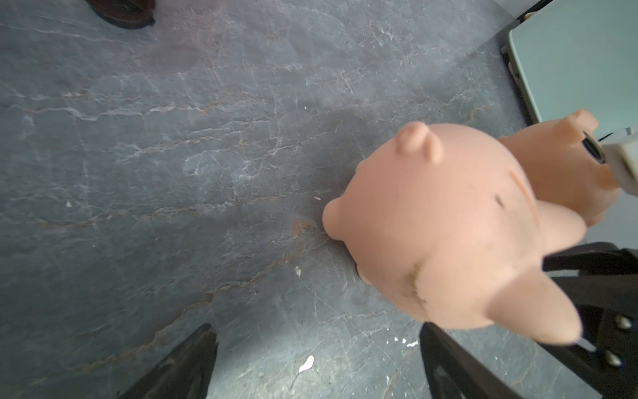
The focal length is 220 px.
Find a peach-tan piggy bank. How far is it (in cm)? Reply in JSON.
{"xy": [444, 226], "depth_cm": 9.5}
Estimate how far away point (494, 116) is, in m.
0.36
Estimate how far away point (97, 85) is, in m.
0.12
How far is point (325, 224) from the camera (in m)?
0.16
